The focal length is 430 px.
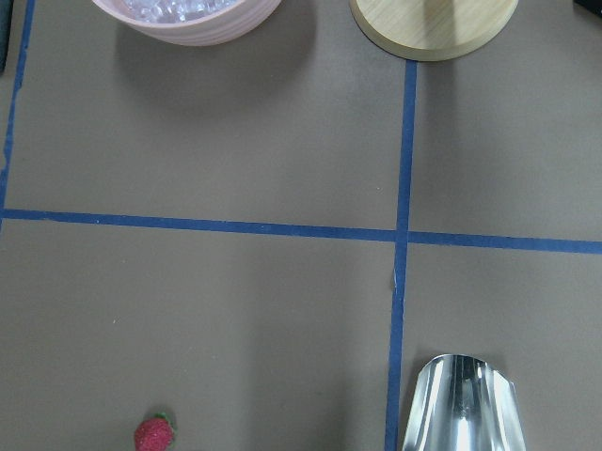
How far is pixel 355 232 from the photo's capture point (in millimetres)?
378

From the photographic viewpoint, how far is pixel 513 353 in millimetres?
348

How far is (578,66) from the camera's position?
0.362 metres

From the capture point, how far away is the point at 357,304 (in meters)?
0.372

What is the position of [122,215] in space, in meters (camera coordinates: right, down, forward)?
(-0.172, -0.008, 0.416)

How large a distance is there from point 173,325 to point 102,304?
0.246ft

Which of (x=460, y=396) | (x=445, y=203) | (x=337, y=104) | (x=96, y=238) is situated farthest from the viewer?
(x=96, y=238)

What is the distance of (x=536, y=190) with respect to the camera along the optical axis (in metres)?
0.358

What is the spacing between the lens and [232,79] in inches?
16.24

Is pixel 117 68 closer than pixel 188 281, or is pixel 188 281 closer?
pixel 188 281

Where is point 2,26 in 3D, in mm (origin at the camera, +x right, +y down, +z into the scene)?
(-314, -207, 453)

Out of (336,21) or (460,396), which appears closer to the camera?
(460,396)

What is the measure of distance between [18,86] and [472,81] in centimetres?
45.0

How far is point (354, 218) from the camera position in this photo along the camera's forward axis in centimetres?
38.0

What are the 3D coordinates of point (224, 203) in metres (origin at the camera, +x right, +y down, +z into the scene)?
(-0.072, -0.019, 0.401)

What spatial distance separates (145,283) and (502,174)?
33.1 centimetres

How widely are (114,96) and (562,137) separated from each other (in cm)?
41.2

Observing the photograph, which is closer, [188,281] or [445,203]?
[445,203]

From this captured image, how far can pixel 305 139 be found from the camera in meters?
0.394

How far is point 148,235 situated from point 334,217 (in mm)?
177

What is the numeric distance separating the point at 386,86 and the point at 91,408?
39.8 cm

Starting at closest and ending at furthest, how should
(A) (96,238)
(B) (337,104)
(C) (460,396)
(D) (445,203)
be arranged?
(C) (460,396), (D) (445,203), (B) (337,104), (A) (96,238)

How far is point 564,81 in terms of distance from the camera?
363 millimetres
